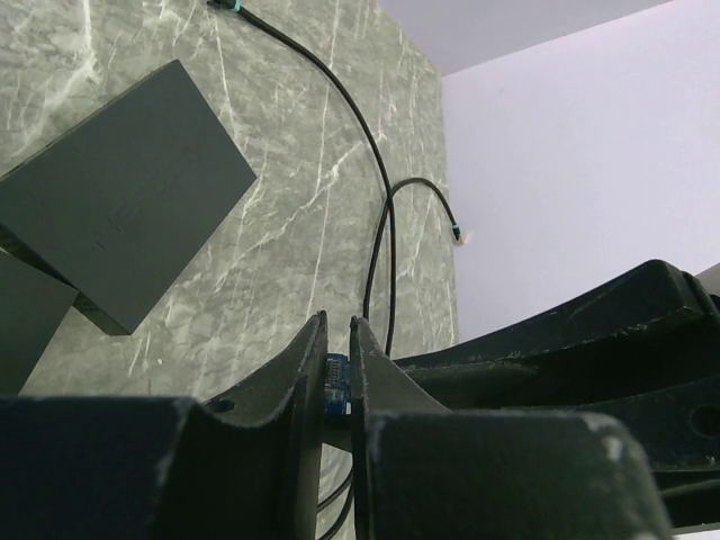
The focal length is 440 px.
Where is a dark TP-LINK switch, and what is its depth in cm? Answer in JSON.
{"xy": [110, 210], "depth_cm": 24.9}
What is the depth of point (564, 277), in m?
0.725
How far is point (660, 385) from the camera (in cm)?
12.9
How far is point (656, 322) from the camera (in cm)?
12.8
